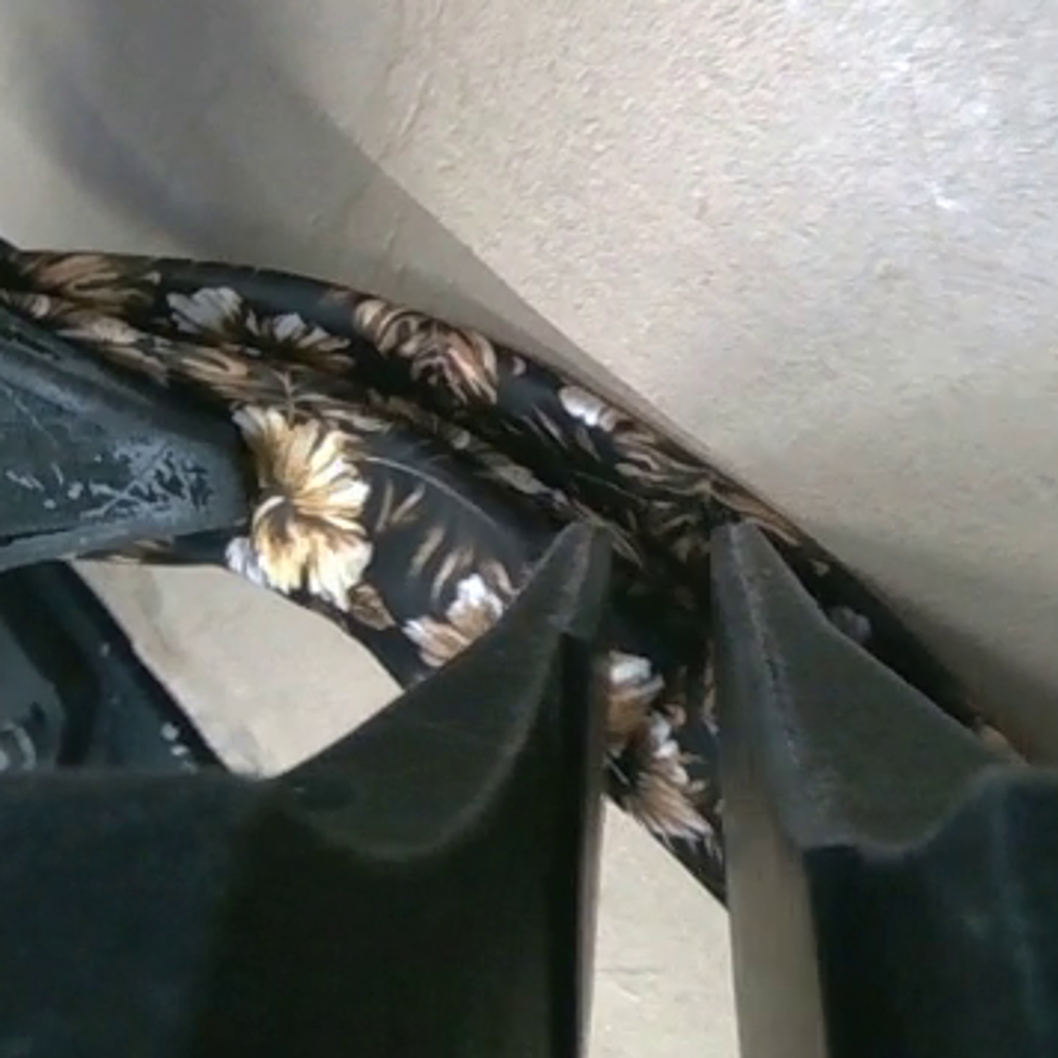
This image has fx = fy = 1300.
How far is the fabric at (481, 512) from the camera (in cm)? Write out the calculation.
True span ≈ 4.4 cm
Edges: (391, 672), (561, 372)
Span in the image = √((561 − 391)² + (672 − 372)²) = 345 px
Distance from the camera = focal length × true span ÷ span in the image = 1300 × 4.4 ÷ 345 = 16.6 cm
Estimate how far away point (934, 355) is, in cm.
13.0
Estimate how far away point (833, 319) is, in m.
0.136
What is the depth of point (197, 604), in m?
0.257
